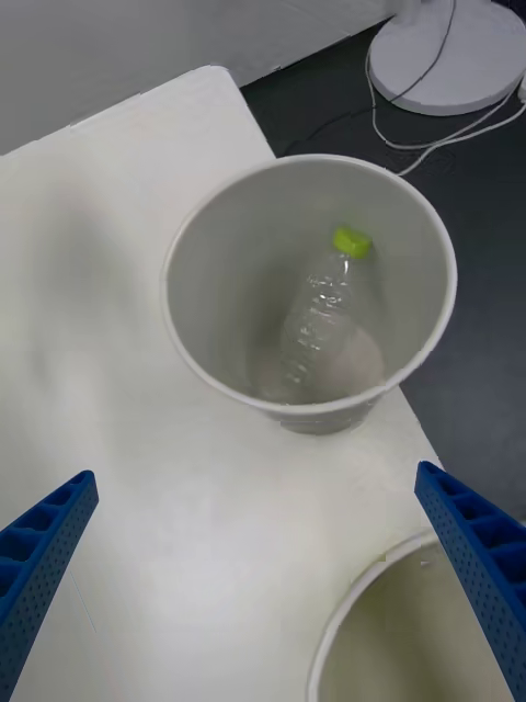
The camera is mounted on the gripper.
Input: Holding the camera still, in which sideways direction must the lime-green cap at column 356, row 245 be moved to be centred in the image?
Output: left
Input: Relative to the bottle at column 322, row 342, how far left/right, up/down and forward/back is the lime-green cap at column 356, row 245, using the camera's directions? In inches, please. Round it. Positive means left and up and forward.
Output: 0, 3, -5
